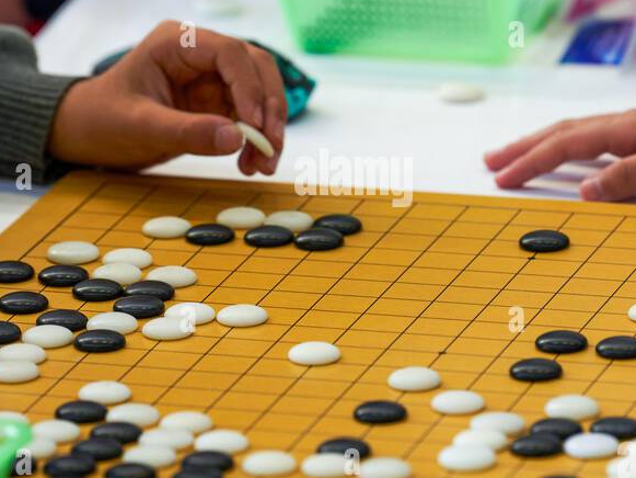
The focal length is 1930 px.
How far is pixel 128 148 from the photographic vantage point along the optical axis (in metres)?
1.45

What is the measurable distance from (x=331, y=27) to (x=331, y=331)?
23.2 inches

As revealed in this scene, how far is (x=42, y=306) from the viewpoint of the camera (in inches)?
49.3

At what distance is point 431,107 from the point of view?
1626 millimetres

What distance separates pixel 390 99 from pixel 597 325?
0.50 metres

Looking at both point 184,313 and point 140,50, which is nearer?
point 184,313

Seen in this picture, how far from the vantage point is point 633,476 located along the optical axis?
1005 millimetres

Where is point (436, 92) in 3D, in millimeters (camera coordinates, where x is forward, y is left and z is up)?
(1662, -102, 126)

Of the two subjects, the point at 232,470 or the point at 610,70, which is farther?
the point at 610,70

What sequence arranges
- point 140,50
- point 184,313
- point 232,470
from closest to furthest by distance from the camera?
point 232,470 < point 184,313 < point 140,50

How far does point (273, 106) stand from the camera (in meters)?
1.46

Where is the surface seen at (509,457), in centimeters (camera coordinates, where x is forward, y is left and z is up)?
(104, -10, -12)

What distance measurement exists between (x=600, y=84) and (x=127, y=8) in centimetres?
50

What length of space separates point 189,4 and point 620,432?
3.19 feet

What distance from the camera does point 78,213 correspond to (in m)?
1.41

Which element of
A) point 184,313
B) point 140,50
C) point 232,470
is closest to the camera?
point 232,470

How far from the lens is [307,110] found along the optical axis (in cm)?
162

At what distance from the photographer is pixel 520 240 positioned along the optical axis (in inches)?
52.1

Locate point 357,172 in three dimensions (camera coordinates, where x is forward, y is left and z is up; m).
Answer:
(1.49, -0.03, 0.05)

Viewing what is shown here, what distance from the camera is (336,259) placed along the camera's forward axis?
51.9 inches

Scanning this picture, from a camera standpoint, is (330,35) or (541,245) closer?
(541,245)

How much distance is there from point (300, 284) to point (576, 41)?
22.7 inches

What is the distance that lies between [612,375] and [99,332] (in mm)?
317
